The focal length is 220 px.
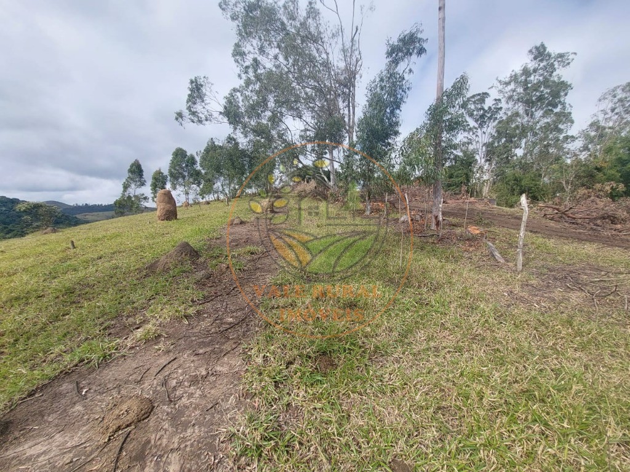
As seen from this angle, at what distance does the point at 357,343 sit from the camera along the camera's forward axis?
6.84ft

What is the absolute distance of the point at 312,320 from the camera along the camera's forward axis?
239 centimetres

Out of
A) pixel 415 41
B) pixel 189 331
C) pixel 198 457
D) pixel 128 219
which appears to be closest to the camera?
pixel 198 457

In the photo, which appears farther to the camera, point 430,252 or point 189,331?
point 430,252

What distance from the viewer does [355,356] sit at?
1945 millimetres

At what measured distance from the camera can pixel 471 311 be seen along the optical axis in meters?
2.54

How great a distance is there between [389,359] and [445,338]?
69cm

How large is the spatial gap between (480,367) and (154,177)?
115ft

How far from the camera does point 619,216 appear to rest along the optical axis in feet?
23.8

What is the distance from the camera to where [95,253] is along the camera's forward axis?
189 inches

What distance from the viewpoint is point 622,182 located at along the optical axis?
1061cm

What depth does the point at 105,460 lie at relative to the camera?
3.89ft

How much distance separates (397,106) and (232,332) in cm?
915

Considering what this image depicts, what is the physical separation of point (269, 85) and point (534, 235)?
43.0 ft

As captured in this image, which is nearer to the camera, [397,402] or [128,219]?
[397,402]

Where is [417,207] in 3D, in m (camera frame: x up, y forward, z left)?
(1.46, 11.03, -5.23)

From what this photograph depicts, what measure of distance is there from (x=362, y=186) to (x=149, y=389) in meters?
7.75

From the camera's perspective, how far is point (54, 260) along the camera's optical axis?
4418 mm

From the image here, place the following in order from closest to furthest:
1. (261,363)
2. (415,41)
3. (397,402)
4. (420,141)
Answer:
(397,402), (261,363), (420,141), (415,41)

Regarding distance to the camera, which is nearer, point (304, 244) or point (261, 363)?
point (261, 363)

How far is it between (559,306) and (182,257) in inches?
218

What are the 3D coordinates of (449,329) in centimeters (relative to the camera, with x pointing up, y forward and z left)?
(-99, 228, -142)

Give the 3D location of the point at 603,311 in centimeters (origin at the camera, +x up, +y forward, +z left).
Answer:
(-88, 251, -335)
